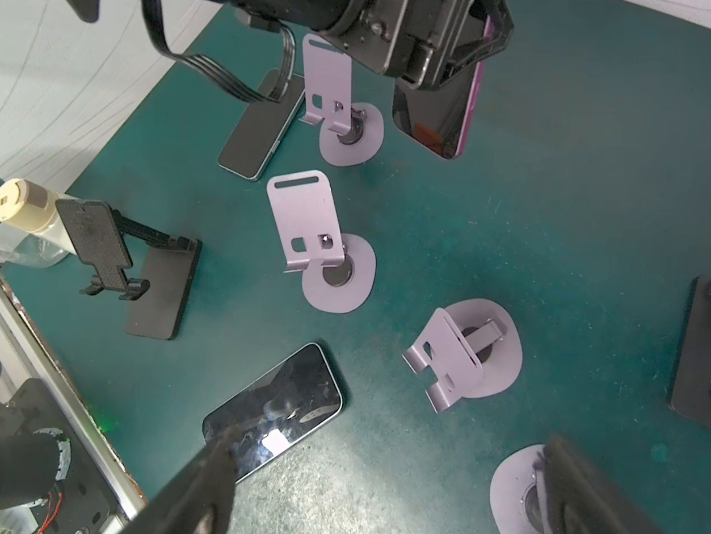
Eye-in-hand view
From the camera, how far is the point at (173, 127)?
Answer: About 0.565m.
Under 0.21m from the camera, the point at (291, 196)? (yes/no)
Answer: No.
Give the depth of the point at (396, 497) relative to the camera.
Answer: About 0.350m.
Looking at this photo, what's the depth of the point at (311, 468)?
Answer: About 0.380m.
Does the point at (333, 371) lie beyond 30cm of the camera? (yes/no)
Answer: Yes.
